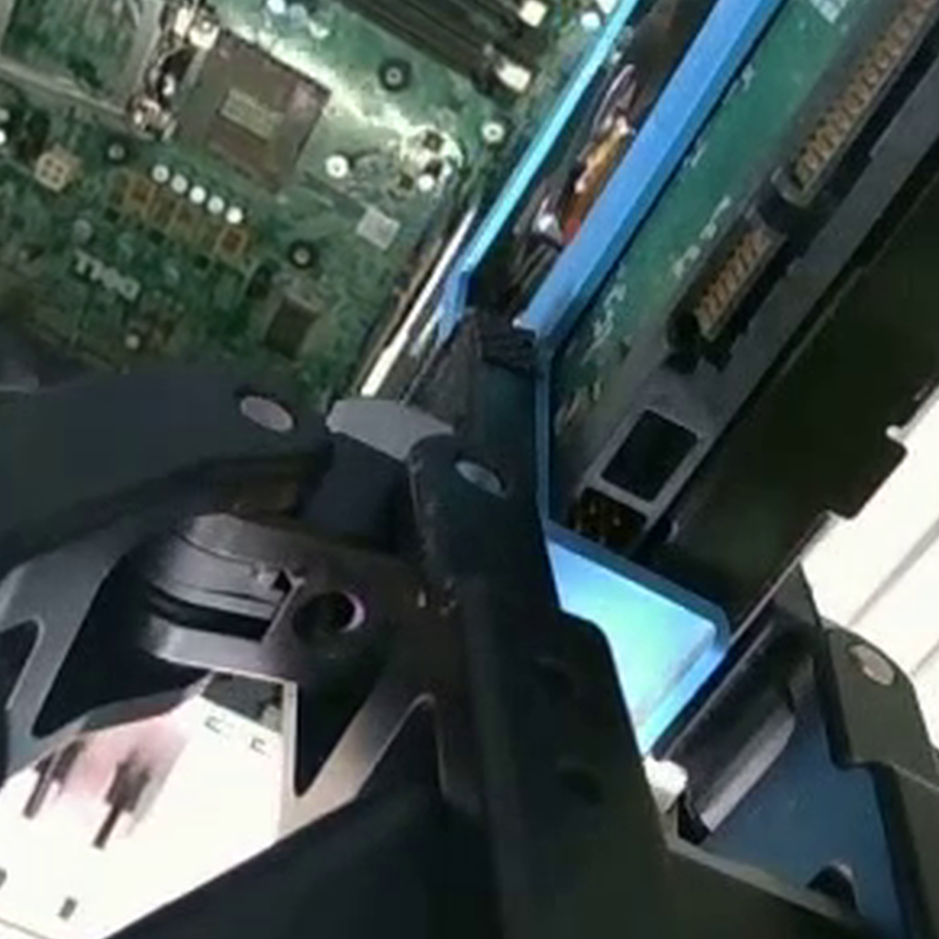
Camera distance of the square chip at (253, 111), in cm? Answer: Around 44.5cm.
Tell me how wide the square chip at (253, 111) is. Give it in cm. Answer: Around 4.3cm.
